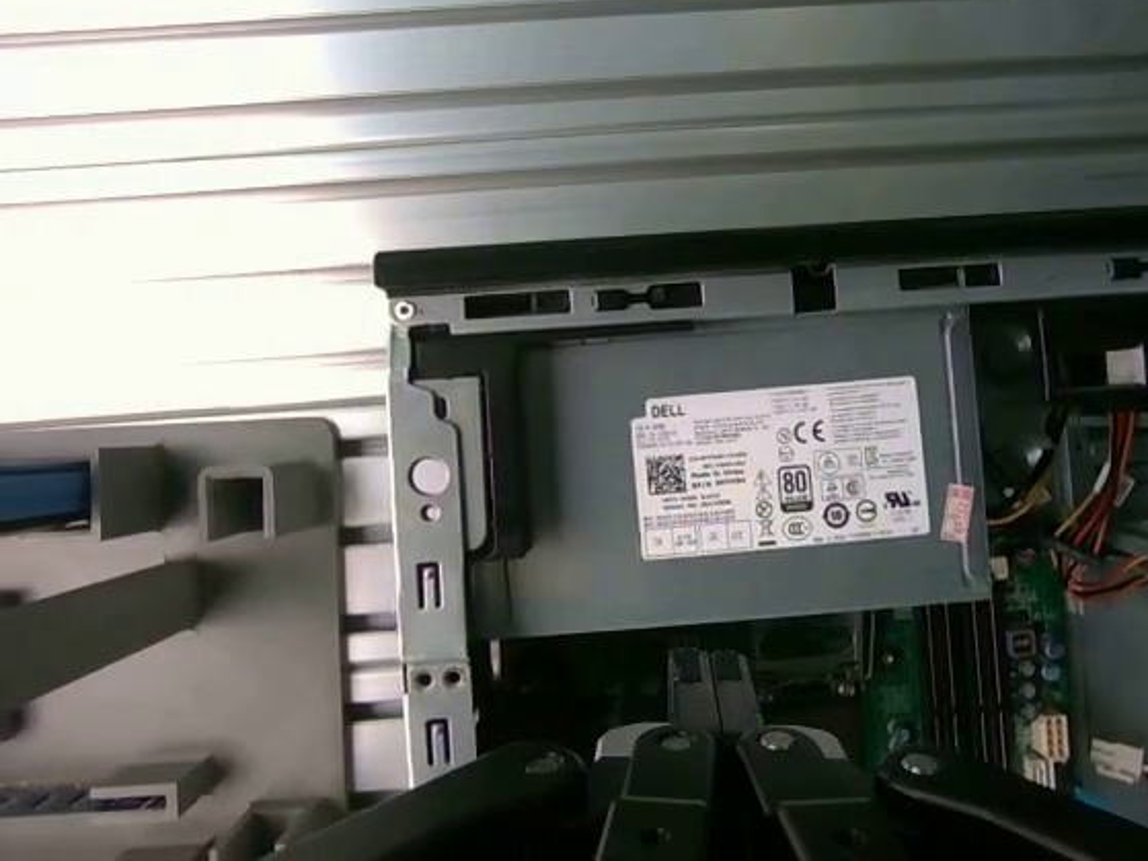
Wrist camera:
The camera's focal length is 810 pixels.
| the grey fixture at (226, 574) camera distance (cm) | 36.1 |
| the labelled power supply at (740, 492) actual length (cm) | 13.6 |
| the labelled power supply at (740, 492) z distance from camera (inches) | 8.5 |
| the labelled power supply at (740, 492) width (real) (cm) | 8.8 |
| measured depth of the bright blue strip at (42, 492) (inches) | 11.8 |
